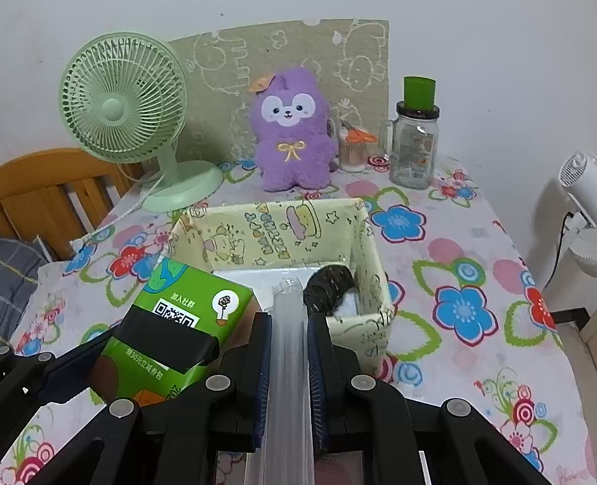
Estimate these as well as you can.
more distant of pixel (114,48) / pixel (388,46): Pixel (388,46)
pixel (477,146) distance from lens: 0.577 meters
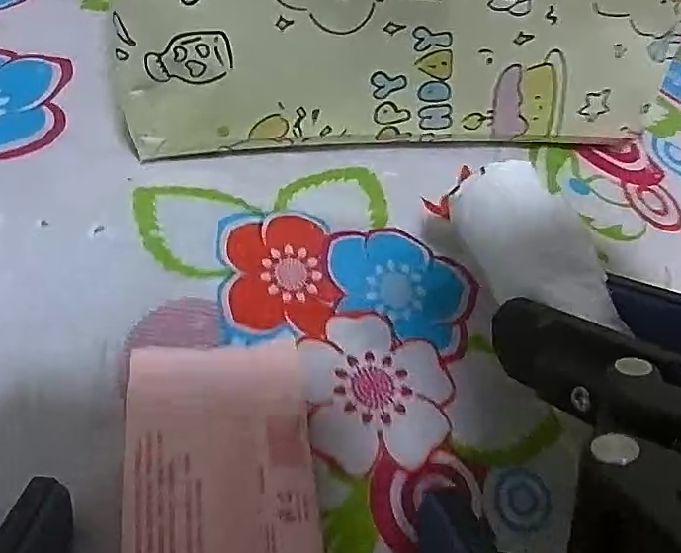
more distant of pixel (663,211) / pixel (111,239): Pixel (663,211)
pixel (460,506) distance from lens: 0.105 meters
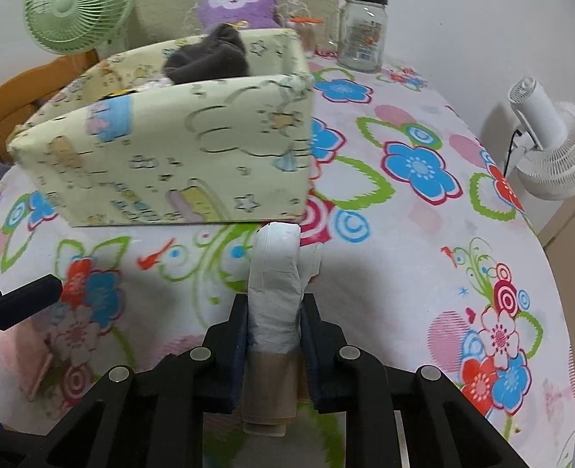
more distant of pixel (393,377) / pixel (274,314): Pixel (274,314)
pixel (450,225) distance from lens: 0.179 meters
